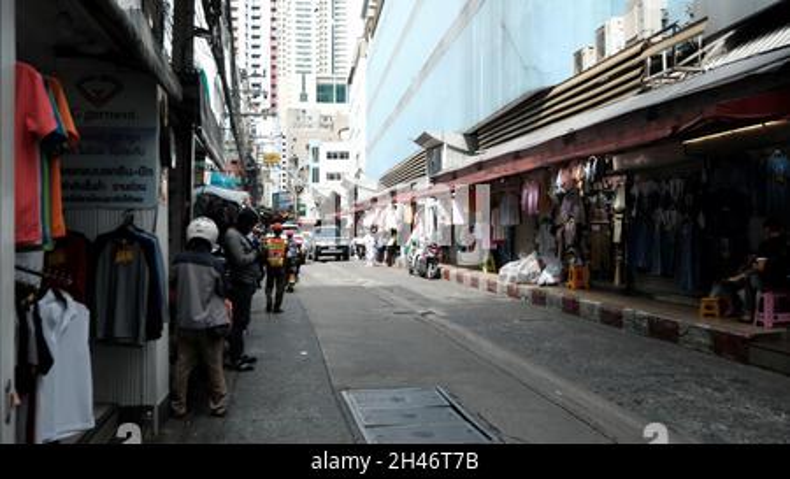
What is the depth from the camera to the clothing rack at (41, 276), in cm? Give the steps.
Edges: (15, 271), (73, 280)
Real span parallel to the image plane ≈ 32.3 cm
Span in pixels = sqrt((73 - 15)^2 + (280 - 271)^2) = 59 px
Focal length ≈ 740 px
Depth = focal length * real span / span in pixels = 740 * 32.3 / 59 = 405.1 cm
